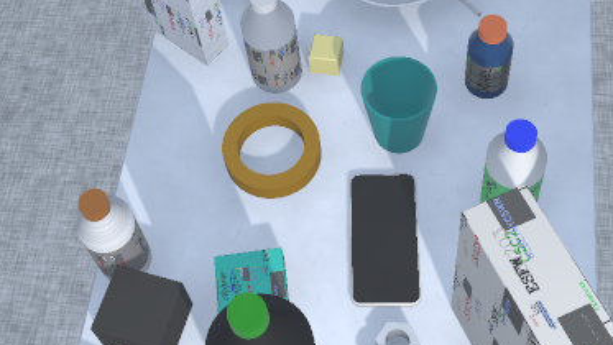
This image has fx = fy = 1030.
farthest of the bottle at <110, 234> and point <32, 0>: point <32, 0>
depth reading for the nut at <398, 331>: 1.062 meters
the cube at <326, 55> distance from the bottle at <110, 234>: 0.339 meters
